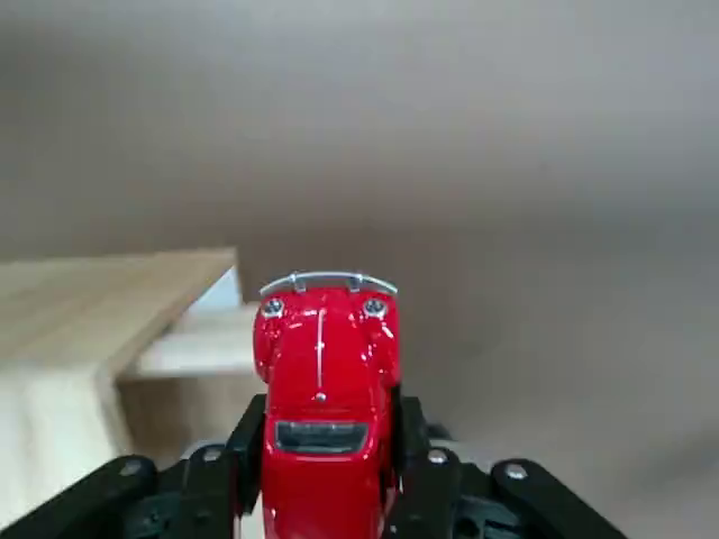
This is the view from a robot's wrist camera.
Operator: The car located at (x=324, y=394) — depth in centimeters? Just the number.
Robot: 12.4
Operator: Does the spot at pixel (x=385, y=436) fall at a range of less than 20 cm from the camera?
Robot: Yep.
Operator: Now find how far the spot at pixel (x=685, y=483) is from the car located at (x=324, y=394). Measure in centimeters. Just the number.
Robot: 49.9
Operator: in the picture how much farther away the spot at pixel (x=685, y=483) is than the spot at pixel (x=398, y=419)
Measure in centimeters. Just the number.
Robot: 30.8
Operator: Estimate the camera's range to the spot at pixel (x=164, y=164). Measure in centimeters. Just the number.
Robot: 36.0
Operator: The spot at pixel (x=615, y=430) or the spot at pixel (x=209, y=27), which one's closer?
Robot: spot at pixel (x=209, y=27)
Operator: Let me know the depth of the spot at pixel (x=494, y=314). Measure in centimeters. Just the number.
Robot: 39.2
